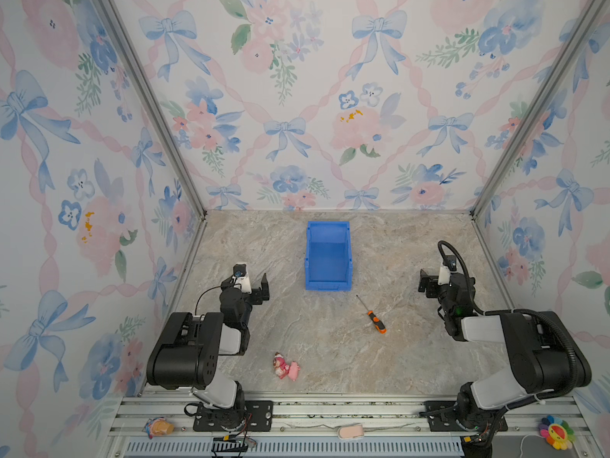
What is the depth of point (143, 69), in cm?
82.3
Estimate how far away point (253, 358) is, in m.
0.849
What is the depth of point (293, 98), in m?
0.899
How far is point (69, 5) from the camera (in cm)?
61.8
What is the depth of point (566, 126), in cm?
80.4
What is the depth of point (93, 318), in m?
0.667
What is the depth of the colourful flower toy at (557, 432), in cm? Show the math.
Edges: (548, 442), (566, 421)
Actual span ≈ 7.1 cm
Span in pixels = √((566 - 548)² + (442 - 421)²) = 28 px
Focal length ≈ 290 px
Depth = focal length · actual span / span in pixels = 290 · 7.1 / 28 = 73.5 cm
